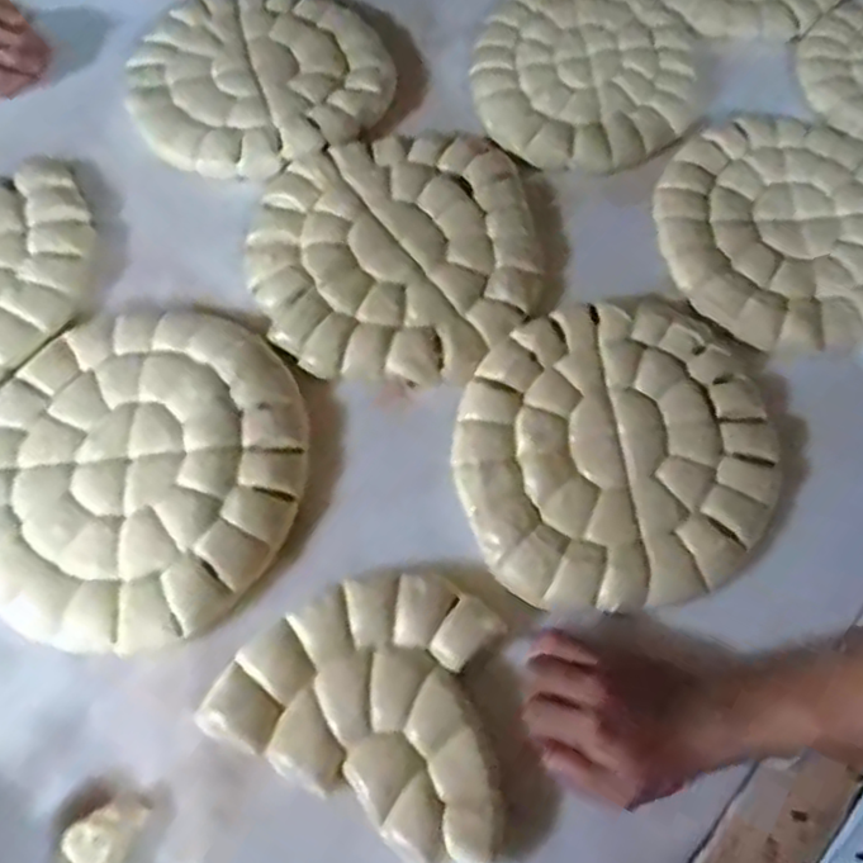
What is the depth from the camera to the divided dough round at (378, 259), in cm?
71.2
